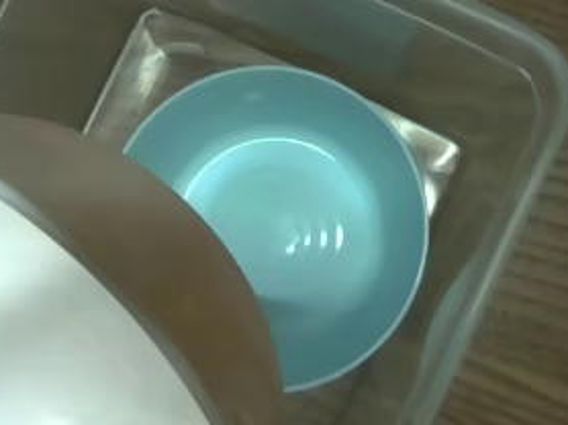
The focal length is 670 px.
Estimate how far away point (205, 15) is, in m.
0.291
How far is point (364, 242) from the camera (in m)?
0.269
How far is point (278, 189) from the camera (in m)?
0.277
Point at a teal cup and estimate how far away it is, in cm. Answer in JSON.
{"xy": [276, 150], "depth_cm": 27.8}
